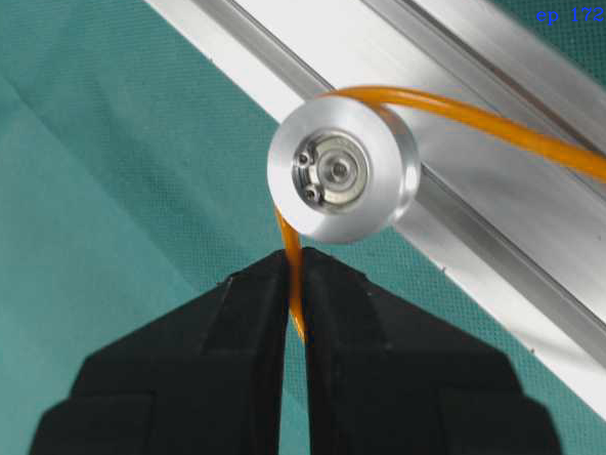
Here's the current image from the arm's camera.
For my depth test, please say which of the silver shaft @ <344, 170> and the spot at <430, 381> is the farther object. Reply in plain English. the silver shaft @ <344, 170>
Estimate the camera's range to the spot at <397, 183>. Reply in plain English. The camera is 136mm from the spot at <397, 183>.
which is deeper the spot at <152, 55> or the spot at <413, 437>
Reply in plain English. That's the spot at <152, 55>.
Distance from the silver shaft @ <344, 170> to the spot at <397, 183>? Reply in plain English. Just about 14mm.
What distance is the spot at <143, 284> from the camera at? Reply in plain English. That's 272mm.
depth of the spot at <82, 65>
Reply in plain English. Roughly 262mm from the viewpoint.
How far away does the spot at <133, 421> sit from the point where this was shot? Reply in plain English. The camera is 70mm from the spot at <133, 421>.
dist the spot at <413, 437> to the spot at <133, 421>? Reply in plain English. Straight line: 30mm.
